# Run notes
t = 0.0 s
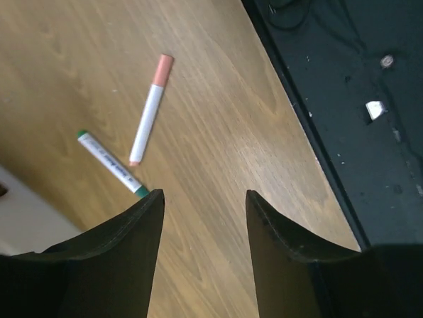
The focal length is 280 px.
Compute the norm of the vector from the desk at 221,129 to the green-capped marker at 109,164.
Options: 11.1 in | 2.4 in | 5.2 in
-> 5.2 in
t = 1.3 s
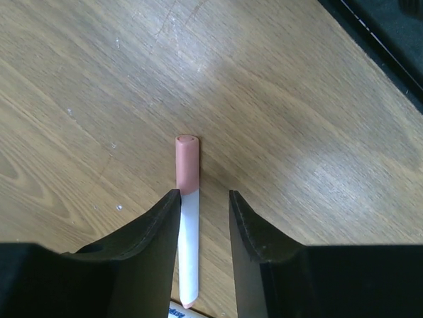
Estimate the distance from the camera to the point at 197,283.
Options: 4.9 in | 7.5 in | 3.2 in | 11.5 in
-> 7.5 in
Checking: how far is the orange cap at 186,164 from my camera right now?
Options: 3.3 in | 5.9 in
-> 5.9 in
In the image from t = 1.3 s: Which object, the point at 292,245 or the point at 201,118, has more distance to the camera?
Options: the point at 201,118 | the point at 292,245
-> the point at 201,118
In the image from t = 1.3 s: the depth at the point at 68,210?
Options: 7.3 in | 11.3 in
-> 7.3 in
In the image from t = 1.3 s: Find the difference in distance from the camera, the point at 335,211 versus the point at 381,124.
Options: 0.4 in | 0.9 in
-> 0.9 in
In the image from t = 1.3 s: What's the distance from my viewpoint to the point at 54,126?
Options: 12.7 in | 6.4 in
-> 6.4 in
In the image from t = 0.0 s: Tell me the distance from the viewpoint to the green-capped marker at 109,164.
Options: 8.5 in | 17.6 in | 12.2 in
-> 12.2 in
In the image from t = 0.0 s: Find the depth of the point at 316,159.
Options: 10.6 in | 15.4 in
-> 10.6 in
